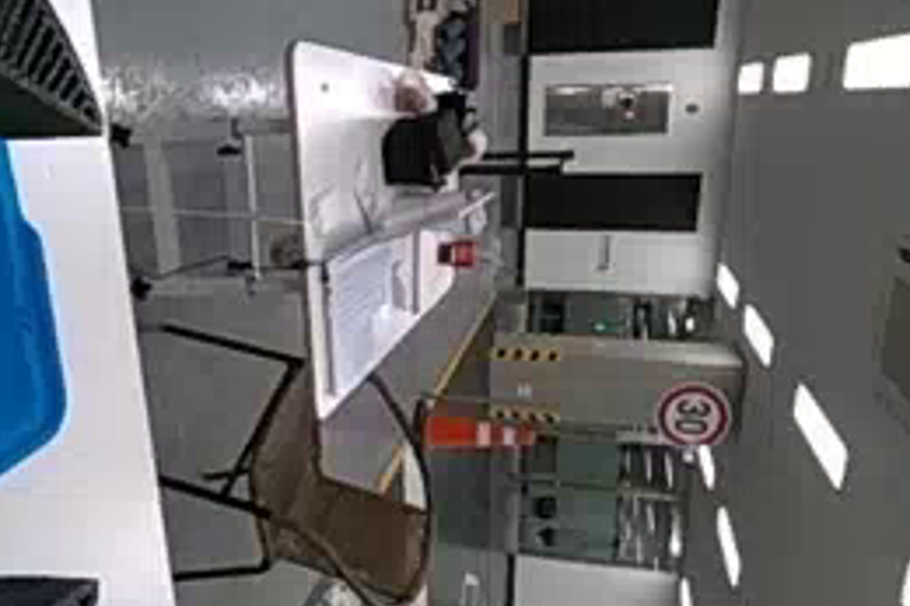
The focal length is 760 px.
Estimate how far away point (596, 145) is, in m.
9.073
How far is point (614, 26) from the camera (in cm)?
856.6
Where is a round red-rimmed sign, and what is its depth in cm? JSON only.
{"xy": [694, 415], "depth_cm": 482.4}
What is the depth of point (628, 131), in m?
8.898
